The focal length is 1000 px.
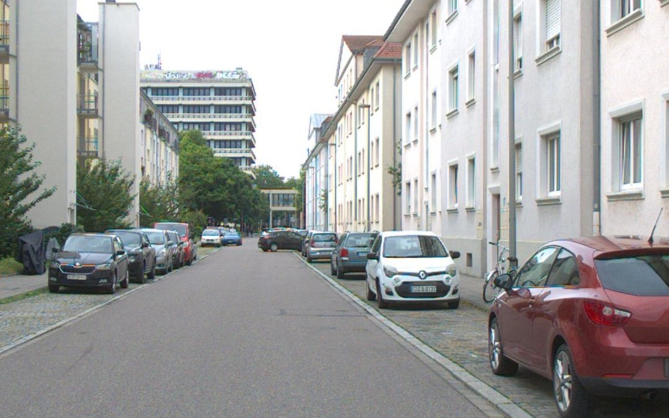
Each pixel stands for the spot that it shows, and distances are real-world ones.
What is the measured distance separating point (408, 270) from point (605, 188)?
4.19m

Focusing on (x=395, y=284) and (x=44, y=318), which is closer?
(x=44, y=318)

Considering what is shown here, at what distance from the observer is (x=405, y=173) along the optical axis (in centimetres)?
4741

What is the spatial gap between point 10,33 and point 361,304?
95.5 feet

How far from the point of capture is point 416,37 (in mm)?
44907

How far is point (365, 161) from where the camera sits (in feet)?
209

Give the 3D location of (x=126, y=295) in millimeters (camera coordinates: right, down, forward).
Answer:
(-5003, 1997, 23817)

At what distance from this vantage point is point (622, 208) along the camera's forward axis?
1903cm

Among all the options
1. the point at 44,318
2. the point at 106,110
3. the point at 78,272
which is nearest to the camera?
the point at 44,318

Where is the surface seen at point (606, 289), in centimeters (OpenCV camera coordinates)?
(213, 60, 796)

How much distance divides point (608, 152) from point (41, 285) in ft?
48.4

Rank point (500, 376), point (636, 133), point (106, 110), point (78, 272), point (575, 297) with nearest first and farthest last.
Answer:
point (575, 297), point (500, 376), point (636, 133), point (78, 272), point (106, 110)

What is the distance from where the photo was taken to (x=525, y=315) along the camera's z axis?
949 cm

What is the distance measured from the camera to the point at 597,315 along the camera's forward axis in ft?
25.9

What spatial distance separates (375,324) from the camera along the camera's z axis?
643 inches

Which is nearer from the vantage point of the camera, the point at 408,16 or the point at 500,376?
the point at 500,376

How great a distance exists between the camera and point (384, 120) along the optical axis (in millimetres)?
54986

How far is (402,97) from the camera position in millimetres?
48284

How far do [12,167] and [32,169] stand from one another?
8.78 metres

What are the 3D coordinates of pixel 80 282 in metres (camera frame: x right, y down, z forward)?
(-6.35, 1.75, 24.68)

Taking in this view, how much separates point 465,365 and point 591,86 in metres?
10.6

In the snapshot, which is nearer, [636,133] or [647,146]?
[647,146]

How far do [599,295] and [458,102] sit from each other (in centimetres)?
2505
